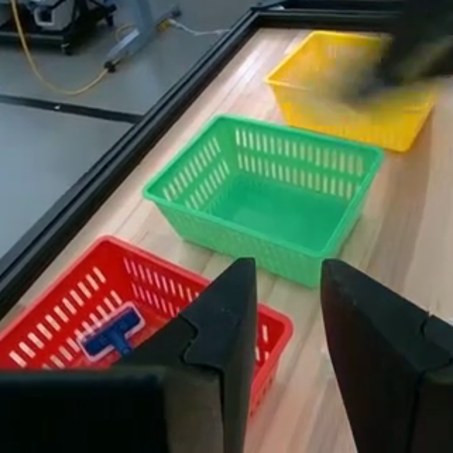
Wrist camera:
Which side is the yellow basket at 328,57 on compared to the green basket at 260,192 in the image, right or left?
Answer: right
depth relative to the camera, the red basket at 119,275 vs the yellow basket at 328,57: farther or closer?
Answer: closer
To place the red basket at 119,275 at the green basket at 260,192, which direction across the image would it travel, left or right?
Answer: right
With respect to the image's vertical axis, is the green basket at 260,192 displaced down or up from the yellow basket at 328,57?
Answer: down
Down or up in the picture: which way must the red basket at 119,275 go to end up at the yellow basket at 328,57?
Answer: up
